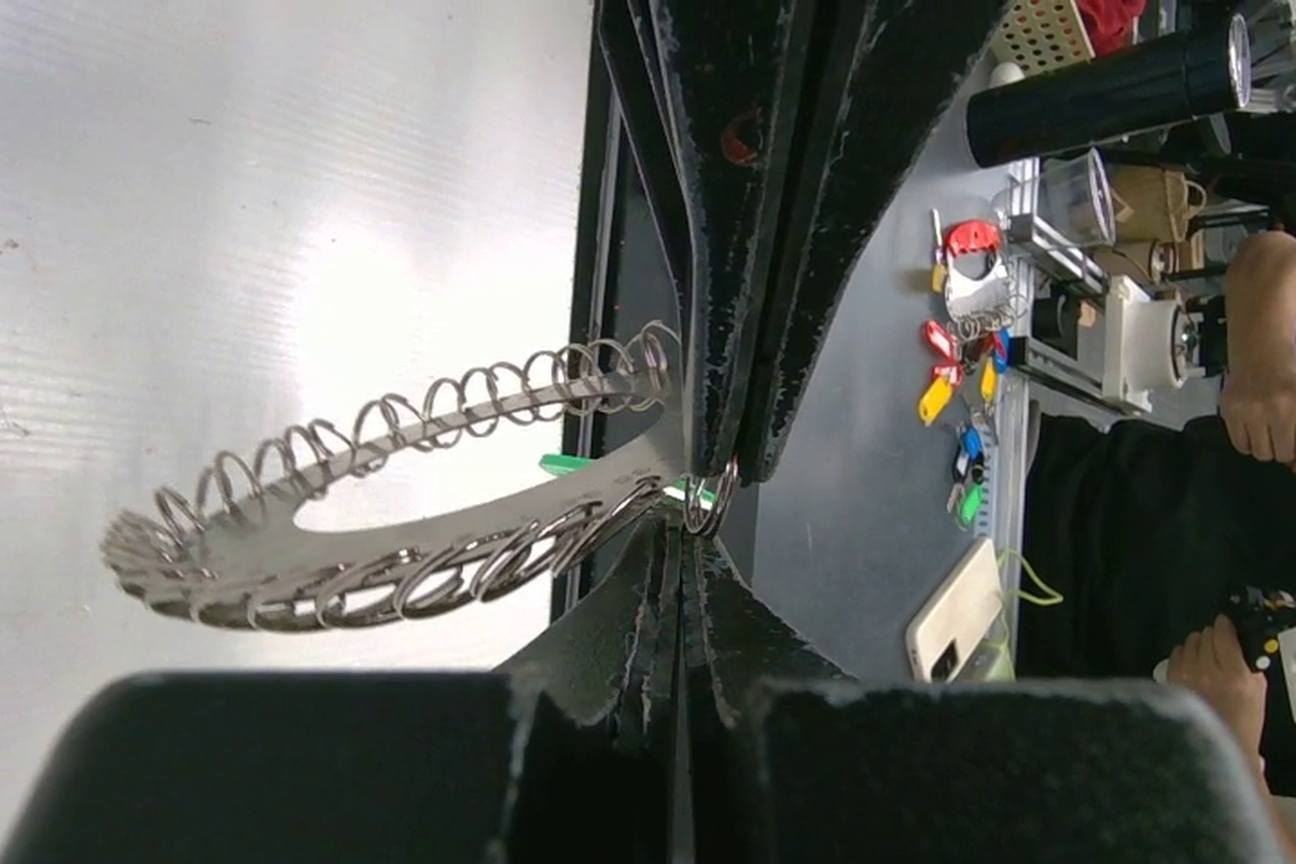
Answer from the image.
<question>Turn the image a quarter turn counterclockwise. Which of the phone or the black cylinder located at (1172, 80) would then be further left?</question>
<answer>the black cylinder</answer>
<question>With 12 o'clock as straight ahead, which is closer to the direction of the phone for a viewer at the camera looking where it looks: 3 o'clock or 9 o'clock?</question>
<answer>3 o'clock</answer>
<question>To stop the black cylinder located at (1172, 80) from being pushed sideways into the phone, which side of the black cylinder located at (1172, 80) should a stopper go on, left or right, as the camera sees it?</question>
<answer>left</answer>
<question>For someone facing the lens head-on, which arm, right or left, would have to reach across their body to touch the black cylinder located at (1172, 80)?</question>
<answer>right</answer>
